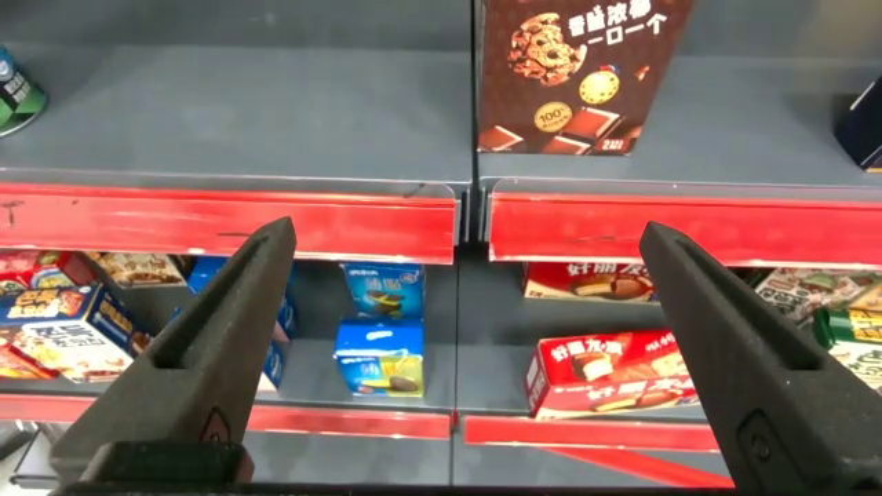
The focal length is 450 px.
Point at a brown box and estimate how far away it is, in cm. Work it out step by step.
Location: (579, 69)
Edge pixels: (481, 77), (662, 77)
Span in the image = 662 − 481 = 181 px
True span ≈ 9.1 cm
Distance from the camera = focal length × true span ÷ span in the image = 450 × 9.1 ÷ 181 = 22.6 cm
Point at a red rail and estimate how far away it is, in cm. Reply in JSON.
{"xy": [228, 221], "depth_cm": 26.3}
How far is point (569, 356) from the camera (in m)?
0.530
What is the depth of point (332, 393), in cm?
61.1
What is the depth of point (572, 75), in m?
0.226
